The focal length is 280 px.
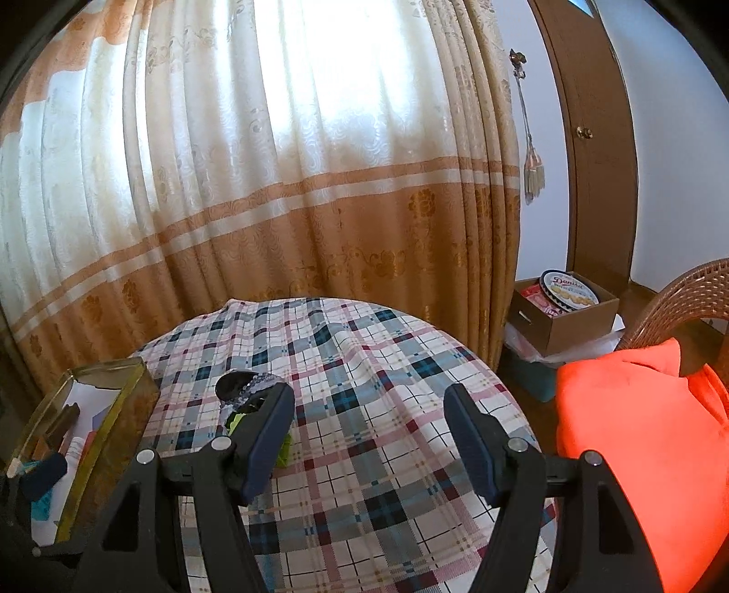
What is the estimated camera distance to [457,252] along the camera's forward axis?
2.204ft

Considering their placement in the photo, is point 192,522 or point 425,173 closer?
point 192,522

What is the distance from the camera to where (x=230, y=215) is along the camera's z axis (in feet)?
1.65

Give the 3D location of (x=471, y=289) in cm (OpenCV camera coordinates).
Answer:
(28.2, -6.6, 72.2)

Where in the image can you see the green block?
(284, 449)

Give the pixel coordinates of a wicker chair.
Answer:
(673, 301)

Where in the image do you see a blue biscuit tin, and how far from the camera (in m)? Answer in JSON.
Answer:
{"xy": [567, 290], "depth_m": 0.795}

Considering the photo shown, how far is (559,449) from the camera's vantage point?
0.29 meters

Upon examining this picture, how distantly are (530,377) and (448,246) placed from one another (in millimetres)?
571

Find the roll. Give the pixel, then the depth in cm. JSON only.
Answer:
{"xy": [243, 388], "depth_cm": 22.4}

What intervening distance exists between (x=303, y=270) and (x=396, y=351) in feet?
1.21

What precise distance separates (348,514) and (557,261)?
124.0 centimetres

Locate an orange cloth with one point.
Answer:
(647, 438)

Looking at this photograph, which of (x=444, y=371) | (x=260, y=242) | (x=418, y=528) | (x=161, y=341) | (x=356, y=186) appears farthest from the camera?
(x=356, y=186)

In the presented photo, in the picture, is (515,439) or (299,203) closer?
(515,439)

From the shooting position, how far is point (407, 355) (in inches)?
10.42

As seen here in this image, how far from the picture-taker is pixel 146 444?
19.7 cm

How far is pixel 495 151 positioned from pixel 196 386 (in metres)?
0.79

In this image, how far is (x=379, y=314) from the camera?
0.34m

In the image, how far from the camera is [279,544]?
0.12 meters

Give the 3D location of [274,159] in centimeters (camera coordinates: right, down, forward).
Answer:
(-17.9, -29.8, 46.0)

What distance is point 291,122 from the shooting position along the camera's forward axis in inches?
19.10
